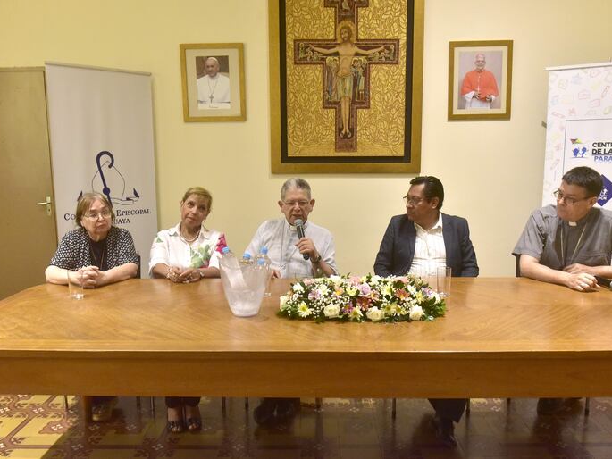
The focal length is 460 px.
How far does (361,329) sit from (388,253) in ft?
3.82

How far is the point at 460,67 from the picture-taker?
351 cm

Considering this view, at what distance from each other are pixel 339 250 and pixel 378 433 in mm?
1743

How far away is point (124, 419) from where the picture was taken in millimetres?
2424

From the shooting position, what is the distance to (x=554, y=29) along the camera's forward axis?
346 centimetres

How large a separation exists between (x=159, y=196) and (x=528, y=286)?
9.28ft

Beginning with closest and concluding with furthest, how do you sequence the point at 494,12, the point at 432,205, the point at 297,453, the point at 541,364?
the point at 541,364, the point at 297,453, the point at 432,205, the point at 494,12

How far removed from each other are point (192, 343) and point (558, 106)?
3.08 meters

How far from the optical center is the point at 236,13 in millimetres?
3535

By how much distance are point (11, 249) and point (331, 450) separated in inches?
119

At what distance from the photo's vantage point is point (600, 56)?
11.4 feet

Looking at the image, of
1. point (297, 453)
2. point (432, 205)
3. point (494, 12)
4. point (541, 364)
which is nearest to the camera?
point (541, 364)

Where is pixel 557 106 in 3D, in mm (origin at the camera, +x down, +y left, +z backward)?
(-878, -1801, -3251)

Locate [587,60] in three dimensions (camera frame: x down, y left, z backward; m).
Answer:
(-1.30, -2.16, -3.48)

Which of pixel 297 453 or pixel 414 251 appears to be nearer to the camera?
pixel 297 453

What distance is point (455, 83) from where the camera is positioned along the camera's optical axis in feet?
11.6

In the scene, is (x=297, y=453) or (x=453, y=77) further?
(x=453, y=77)

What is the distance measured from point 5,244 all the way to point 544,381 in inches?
152

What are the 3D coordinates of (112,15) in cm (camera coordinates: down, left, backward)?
(-165, 149, -357)

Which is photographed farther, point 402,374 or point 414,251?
point 414,251

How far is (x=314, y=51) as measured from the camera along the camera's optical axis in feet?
11.6

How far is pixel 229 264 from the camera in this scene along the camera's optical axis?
1694 millimetres

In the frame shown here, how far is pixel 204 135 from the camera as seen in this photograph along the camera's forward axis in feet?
12.1
